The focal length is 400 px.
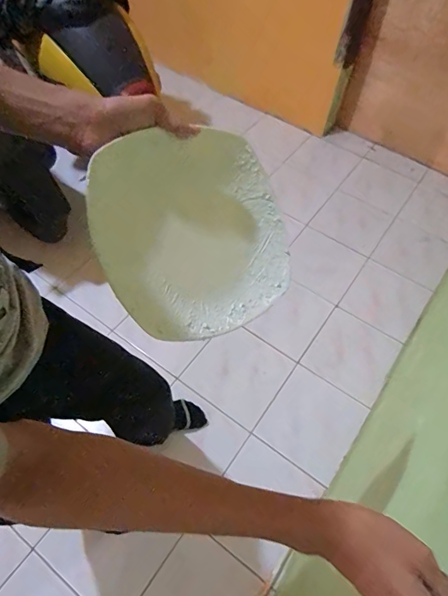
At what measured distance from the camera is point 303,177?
1791 millimetres

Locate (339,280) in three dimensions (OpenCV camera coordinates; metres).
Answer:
(0.469, -0.073, 1.633)

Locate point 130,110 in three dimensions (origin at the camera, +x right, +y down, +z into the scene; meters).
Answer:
(-0.095, -0.192, 0.409)

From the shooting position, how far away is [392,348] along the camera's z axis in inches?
58.52

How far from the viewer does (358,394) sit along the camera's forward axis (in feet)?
4.480

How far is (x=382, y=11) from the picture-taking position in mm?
1613

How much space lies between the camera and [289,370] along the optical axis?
55.21 inches

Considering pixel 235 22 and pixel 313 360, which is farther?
pixel 235 22

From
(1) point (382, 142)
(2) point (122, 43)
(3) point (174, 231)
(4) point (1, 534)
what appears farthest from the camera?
(1) point (382, 142)

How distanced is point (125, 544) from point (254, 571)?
35.5 cm

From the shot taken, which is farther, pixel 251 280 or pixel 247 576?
pixel 247 576

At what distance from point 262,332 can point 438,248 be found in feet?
2.833

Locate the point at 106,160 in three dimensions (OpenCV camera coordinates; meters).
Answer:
(-0.118, -0.138, 0.402)

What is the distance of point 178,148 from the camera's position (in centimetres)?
44.9

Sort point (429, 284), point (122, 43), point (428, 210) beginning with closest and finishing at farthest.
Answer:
point (122, 43) < point (429, 284) < point (428, 210)

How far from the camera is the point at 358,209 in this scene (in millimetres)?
1774

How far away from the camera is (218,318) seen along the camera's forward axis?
0.460 metres

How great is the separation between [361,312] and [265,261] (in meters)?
1.176

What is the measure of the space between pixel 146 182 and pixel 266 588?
1069mm

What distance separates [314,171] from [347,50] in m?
0.531

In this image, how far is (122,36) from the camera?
1.357 meters

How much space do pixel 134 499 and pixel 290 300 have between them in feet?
4.211

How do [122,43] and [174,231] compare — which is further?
[122,43]
